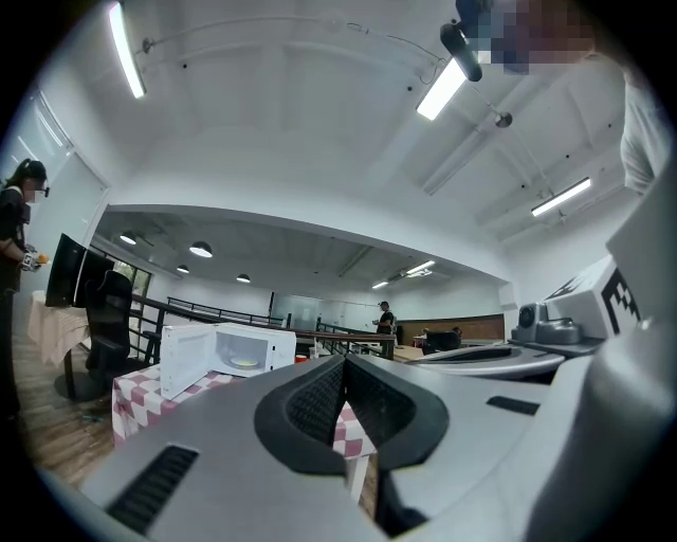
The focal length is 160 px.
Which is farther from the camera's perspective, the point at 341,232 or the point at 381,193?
the point at 381,193

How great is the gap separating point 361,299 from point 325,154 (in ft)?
16.892

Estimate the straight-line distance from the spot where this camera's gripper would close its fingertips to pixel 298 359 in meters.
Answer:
1.289

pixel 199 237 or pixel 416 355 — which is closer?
pixel 416 355

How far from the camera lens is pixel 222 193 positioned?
158.9 centimetres

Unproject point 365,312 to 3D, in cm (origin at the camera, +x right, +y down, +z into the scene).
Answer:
(96.1, 145.2, 605.3)

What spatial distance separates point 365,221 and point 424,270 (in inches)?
134.44

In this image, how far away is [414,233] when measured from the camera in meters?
2.186

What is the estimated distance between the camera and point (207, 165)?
164.3 centimetres

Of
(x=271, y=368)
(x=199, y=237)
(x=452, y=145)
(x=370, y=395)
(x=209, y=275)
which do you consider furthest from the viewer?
(x=209, y=275)

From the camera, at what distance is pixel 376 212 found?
6.911 feet

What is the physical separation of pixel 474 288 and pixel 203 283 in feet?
29.295

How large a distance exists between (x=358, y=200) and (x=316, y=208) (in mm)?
613

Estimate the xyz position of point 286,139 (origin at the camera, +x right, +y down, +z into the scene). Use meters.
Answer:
(-0.883, -2.211, 2.054)

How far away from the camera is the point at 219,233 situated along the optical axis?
3.950 metres

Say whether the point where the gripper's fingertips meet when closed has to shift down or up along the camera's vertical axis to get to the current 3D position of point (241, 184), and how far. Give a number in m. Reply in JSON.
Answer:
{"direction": "up", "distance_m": 1.217}

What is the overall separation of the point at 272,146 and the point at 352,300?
17.825ft

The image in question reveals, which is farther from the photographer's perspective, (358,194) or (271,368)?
(358,194)

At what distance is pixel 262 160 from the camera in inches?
74.14

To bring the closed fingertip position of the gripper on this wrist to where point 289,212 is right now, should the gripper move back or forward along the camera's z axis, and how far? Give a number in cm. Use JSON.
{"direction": "forward", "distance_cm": 163.4}

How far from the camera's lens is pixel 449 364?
8.7cm

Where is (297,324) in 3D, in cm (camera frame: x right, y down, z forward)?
(-152.6, 175.1, 545.7)

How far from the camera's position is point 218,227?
367.7 centimetres

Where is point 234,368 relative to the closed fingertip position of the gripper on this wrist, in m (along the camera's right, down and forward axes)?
(-0.546, 0.421, 0.544)

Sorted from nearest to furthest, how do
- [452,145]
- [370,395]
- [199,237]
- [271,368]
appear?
[370,395]
[271,368]
[452,145]
[199,237]

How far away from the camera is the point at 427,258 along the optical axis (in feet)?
7.481

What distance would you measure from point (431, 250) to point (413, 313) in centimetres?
410.1
